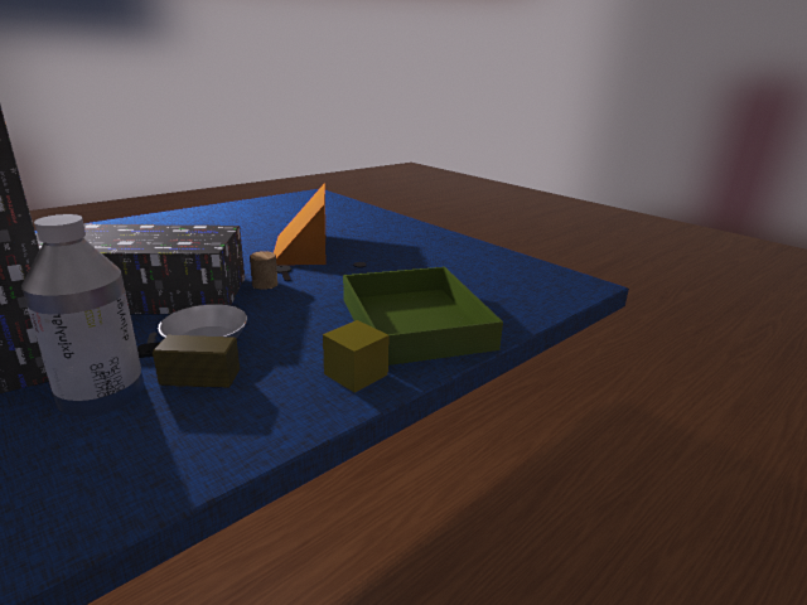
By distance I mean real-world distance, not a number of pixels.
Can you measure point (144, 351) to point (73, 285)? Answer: around 14.0cm
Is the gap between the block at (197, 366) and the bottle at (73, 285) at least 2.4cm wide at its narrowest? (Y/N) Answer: N
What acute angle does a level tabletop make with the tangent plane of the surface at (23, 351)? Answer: around 90 deg
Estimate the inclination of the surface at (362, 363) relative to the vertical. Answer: around 0 deg
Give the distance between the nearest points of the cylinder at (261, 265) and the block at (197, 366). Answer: around 18.8cm
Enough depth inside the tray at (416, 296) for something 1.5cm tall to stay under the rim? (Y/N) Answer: Y
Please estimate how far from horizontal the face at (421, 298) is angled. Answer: around 1 deg
